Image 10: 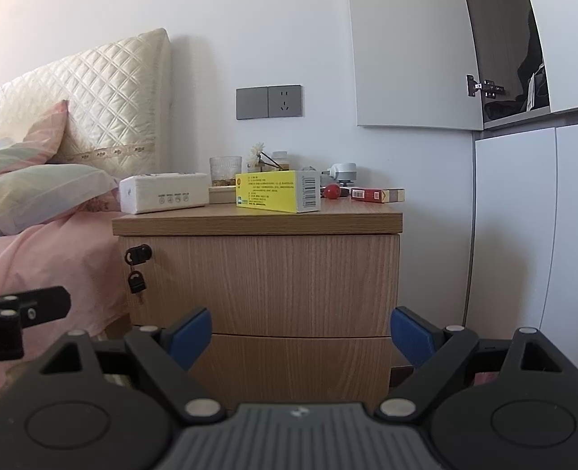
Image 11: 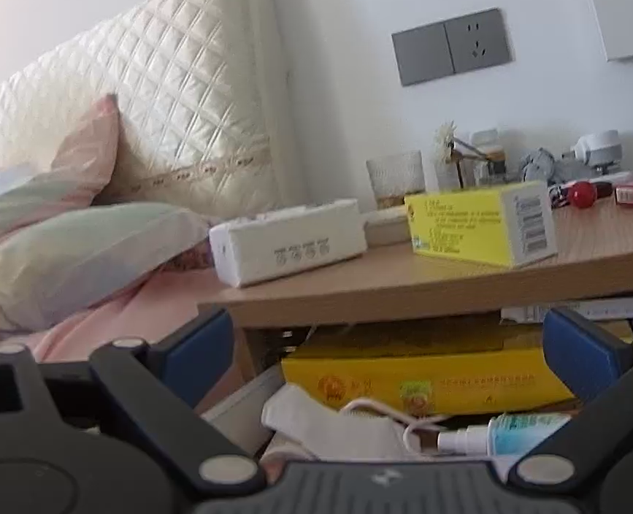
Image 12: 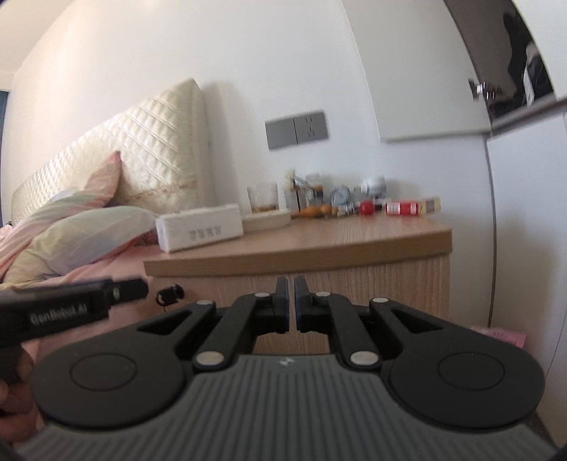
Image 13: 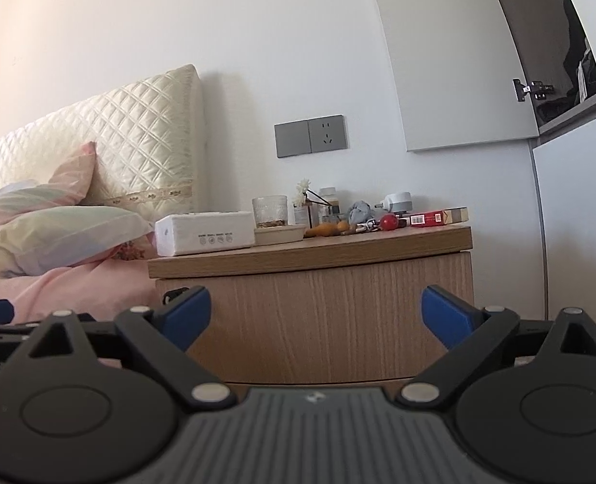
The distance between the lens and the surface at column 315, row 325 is 41.1 cm.
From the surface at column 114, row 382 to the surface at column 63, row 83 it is 138.9 cm.
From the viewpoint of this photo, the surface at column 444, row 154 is 79.1 cm away.
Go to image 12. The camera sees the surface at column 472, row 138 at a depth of 59.5 cm.
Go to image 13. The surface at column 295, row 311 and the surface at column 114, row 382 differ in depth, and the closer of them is the surface at column 114, row 382.
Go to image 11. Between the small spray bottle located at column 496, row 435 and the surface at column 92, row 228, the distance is 48.7 cm.
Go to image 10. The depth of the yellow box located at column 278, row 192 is 43.5 cm.
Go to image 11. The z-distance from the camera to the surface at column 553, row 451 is 6.1 cm.
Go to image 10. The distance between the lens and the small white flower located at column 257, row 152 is 75.6 cm.
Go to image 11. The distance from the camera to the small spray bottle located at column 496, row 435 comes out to 33.8 cm.
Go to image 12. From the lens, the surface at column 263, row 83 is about 72.9 cm away.
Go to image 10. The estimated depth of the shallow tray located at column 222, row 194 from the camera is 61.2 cm.
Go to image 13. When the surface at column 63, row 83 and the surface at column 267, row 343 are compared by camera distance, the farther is the surface at column 63, row 83.
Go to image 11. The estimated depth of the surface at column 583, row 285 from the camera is 31.6 cm.
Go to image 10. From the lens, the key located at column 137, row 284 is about 43.7 cm away.
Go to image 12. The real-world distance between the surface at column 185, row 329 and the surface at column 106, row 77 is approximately 134.4 cm.
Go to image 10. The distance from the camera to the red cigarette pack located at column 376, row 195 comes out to 52.8 cm.
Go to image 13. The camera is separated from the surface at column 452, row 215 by 49.0 cm.
